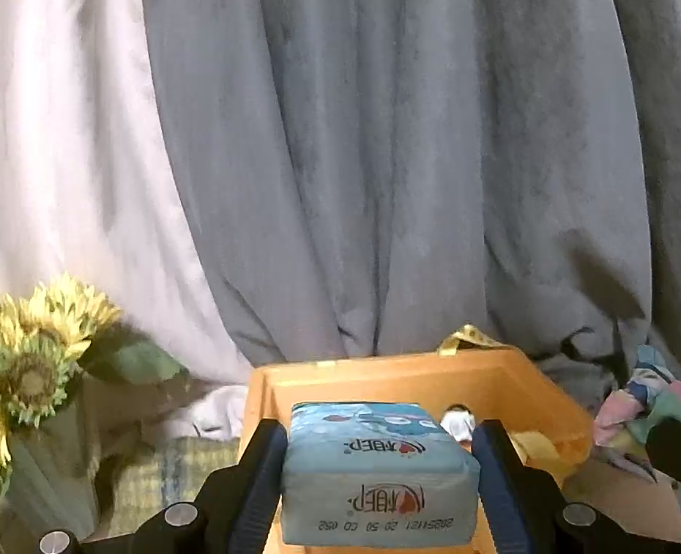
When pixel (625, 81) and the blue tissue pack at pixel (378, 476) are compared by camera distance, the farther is pixel (625, 81).
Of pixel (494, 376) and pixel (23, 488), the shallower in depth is pixel (23, 488).
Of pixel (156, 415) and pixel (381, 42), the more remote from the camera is pixel (156, 415).
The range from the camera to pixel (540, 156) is 43 centimetres.
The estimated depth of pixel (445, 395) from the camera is 47 centimetres.
